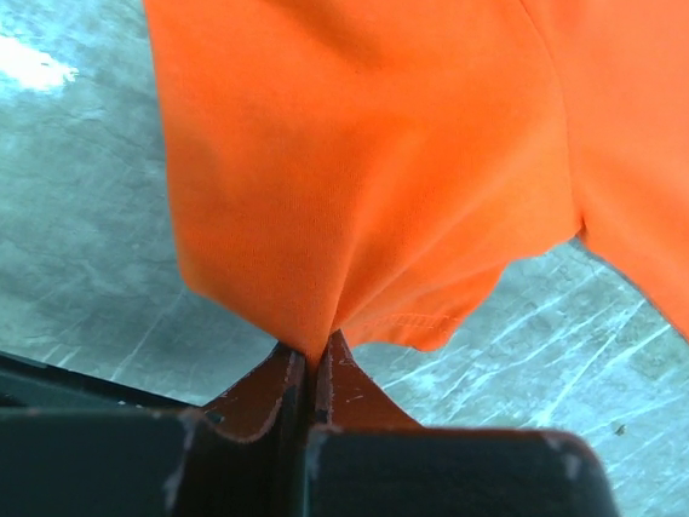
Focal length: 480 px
Input: Pixel [682, 217] and pixel [314, 36]: which is further from the camera?
[A] pixel [314, 36]
[B] pixel [682, 217]
Output: [B] pixel [682, 217]
Input: What's the camera depth reading for pixel [243, 240]?
[A] 14.6 cm
[B] 4.8 cm
[C] 8.4 cm
Output: [A] 14.6 cm
Input: Depth reading at pixel [552, 189]?
[A] 27.0 cm
[B] 18.7 cm
Output: [B] 18.7 cm
Input: From where this photo was taken, how far away is pixel [483, 256]?
[A] 18.4 cm
[B] 38.0 cm
Output: [A] 18.4 cm
Input: Under 6 cm from the camera, pixel [247, 279]?
[A] No
[B] Yes
Output: [A] No
